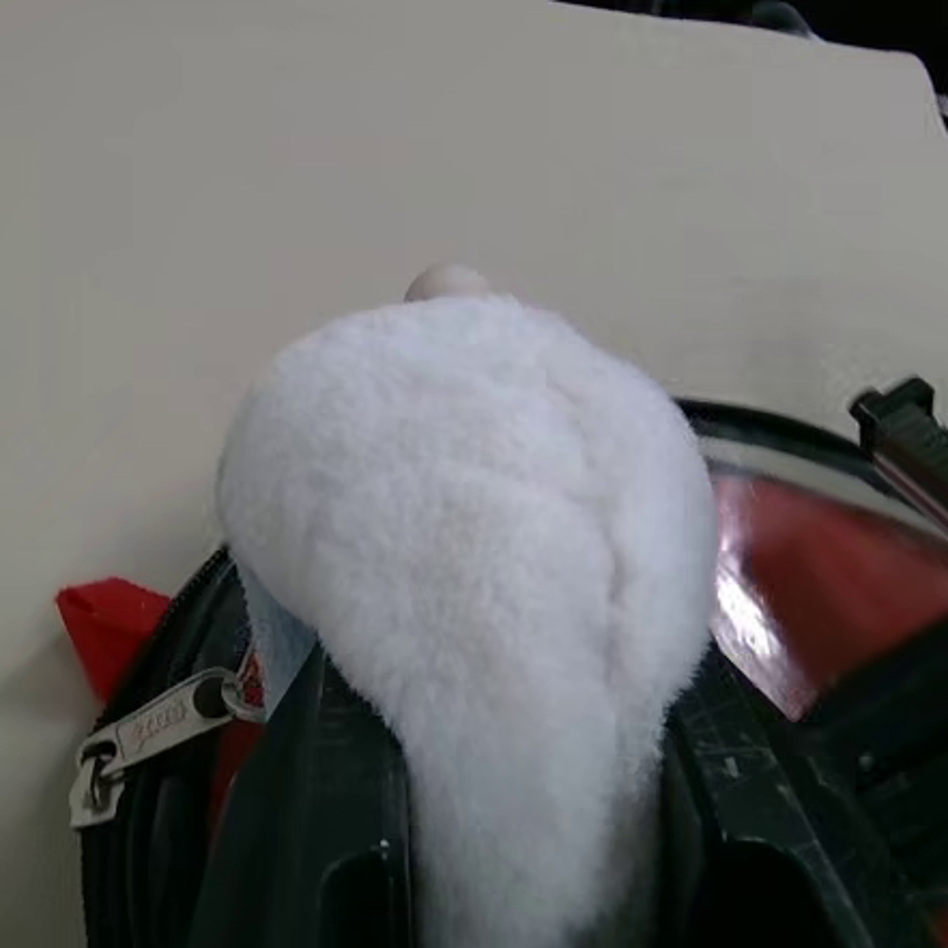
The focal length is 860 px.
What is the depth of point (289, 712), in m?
0.07
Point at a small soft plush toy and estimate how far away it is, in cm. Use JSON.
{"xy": [463, 495], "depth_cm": 6.8}
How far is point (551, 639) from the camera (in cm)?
6.3
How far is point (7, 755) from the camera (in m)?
0.15
